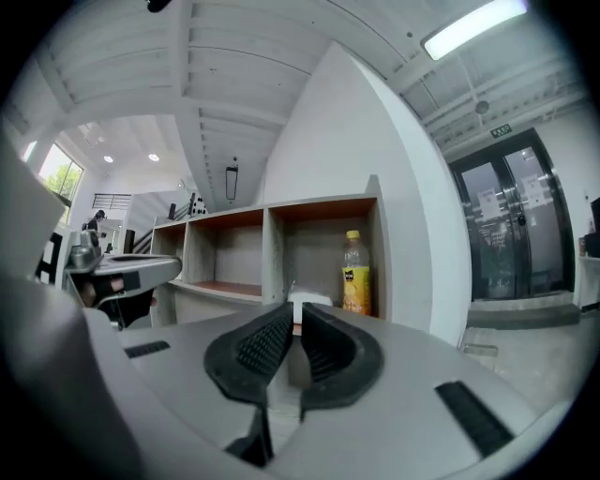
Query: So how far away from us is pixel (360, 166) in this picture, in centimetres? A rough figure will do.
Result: Approximately 47cm.
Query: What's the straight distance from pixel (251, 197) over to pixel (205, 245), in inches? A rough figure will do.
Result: Approximately 136in.
